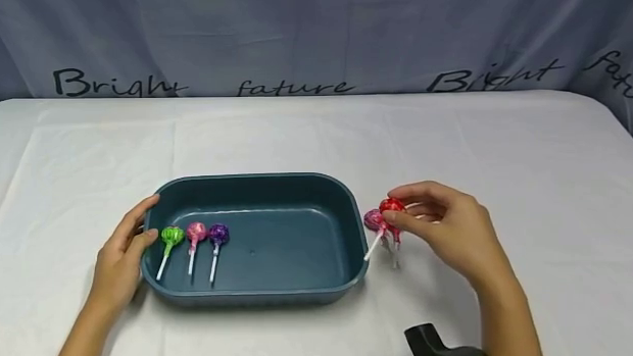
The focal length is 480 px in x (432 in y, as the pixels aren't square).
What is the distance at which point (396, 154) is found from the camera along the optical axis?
2.387 feet

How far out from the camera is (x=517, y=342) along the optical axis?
0.446 m

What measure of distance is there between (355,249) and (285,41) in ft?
1.082

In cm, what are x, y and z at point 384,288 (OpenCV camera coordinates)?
(7.4, 13.6, 60.2)

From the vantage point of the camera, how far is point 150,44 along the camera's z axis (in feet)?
2.168

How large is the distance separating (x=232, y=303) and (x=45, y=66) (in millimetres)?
505

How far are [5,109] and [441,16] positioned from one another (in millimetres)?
694

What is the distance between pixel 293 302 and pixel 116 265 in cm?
19.8

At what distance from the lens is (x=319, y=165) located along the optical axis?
0.700 m

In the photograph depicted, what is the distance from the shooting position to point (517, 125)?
78.8 centimetres

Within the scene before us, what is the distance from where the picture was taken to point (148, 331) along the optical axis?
0.536m

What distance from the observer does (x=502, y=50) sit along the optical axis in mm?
759

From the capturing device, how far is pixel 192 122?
741 mm

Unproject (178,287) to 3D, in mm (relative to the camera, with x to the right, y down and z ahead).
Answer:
(-158, 139, 564)

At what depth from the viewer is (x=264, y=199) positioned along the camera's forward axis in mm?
640

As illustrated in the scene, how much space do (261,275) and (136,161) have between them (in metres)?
0.261

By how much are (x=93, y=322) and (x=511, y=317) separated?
37.5 cm

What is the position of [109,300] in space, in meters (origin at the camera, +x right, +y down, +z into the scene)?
(-0.208, 0.138, 0.489)
